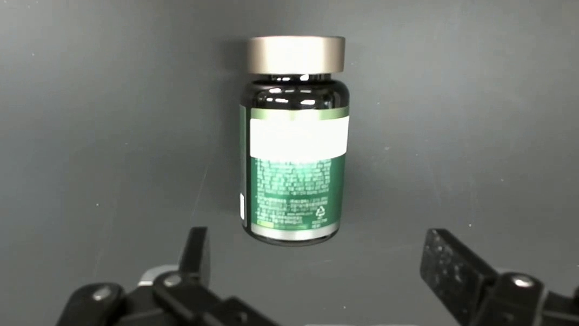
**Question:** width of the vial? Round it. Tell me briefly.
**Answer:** Just about 6 cm.

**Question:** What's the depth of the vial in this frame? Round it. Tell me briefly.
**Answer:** Around 21 cm.

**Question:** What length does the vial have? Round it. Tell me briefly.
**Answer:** Looks like 12 cm.

